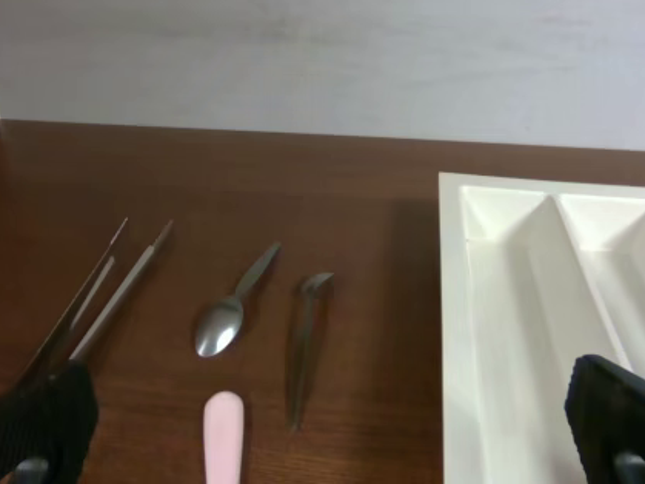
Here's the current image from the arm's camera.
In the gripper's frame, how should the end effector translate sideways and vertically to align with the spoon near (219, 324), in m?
left: 0.078 and down: 0.146
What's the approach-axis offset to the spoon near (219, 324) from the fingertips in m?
0.196
